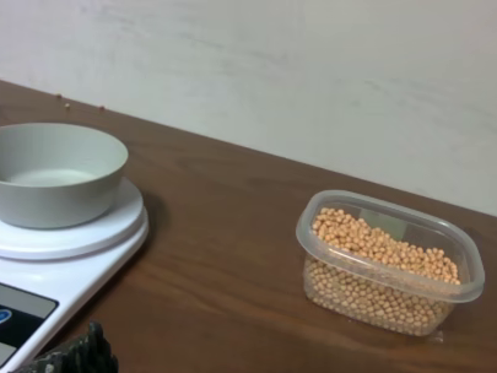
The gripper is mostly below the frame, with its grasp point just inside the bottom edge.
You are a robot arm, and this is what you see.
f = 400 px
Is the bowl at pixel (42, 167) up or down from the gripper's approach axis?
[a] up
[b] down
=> b
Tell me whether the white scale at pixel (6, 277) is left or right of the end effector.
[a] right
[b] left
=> b
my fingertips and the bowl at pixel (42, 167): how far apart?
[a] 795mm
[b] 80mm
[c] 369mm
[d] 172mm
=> c
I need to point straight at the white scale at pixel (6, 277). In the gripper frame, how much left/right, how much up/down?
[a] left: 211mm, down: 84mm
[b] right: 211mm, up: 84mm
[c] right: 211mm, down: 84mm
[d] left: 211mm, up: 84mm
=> a
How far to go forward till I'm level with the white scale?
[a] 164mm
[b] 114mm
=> a
